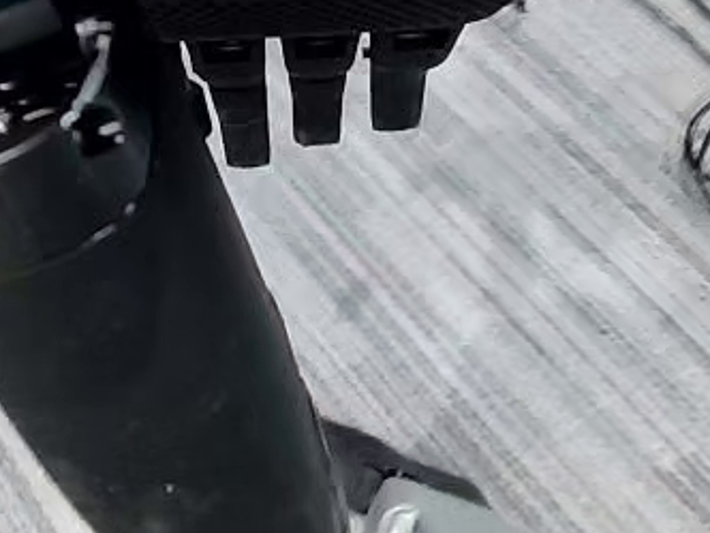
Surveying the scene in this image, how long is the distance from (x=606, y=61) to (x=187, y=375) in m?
0.622

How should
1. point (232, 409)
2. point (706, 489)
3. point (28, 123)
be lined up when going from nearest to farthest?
point (28, 123) → point (232, 409) → point (706, 489)

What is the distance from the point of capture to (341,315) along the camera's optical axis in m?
0.604

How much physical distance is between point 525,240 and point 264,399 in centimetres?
53.5

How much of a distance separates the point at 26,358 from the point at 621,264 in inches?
23.04

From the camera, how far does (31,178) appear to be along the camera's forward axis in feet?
0.179

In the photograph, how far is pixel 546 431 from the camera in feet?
1.896

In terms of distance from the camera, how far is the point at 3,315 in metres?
0.062

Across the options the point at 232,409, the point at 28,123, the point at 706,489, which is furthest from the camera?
the point at 706,489

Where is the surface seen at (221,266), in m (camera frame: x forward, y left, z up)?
(0.075, 0.016, 0.000)

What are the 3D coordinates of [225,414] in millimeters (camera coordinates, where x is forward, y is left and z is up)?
(84, 17, -19)

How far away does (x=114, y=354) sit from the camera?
0.069 meters

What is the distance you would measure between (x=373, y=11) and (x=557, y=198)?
0.565 m

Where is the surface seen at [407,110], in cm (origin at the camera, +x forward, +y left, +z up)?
(13.7, -1.1, 3.3)

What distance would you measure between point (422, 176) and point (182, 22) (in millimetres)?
560

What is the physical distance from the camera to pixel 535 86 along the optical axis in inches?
24.24

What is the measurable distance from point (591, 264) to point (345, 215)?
0.696 feet

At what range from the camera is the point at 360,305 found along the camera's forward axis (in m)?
0.603

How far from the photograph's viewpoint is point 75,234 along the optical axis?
0.059m

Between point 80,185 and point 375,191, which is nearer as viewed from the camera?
point 80,185

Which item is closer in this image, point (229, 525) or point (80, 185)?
point (80, 185)

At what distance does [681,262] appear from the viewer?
59.1 cm
